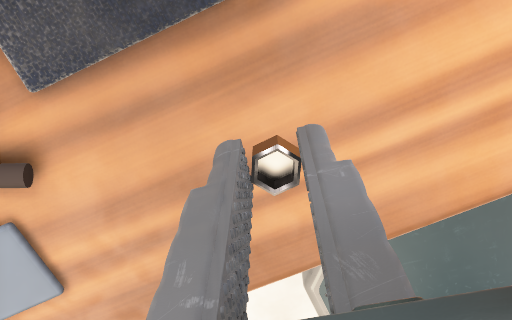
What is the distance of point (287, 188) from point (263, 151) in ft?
0.064

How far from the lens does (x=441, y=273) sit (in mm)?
941

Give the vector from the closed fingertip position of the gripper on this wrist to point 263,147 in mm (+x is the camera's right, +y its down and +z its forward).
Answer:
(-5, -5, -3)

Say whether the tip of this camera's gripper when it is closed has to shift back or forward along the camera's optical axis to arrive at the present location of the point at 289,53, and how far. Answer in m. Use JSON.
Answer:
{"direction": "forward", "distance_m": 0.101}

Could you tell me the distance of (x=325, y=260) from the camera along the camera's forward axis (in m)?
0.110

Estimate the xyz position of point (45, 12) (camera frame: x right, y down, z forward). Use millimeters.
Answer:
(-128, -90, 293)

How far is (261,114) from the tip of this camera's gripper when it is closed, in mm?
120

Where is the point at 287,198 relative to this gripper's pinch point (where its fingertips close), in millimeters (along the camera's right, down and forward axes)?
(15, 29, 140)

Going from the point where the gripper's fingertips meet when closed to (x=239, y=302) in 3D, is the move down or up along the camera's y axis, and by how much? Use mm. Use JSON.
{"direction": "down", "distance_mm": 39}

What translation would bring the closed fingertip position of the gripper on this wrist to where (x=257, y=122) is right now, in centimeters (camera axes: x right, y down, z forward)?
(-0.7, -2.5, 11.8)

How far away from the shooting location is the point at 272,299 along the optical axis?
1288mm

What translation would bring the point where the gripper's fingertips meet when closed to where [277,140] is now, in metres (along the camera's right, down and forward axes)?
(0.001, -0.007, -0.004)

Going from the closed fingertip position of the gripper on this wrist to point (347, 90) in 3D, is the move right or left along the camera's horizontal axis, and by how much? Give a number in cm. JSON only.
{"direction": "right", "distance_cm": 5.2}

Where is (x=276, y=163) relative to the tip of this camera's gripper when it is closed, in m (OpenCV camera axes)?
(0.001, 0.002, 0.005)

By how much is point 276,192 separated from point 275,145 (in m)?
0.021

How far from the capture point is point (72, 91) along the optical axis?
320 mm

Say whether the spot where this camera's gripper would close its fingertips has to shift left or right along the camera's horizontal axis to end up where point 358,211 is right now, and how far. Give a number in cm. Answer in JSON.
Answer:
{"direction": "right", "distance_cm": 1.9}

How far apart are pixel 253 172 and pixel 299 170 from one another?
0.020 m

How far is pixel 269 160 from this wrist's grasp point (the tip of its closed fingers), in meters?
0.005

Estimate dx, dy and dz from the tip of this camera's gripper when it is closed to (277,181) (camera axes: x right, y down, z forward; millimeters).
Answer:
(2, 10, 6)
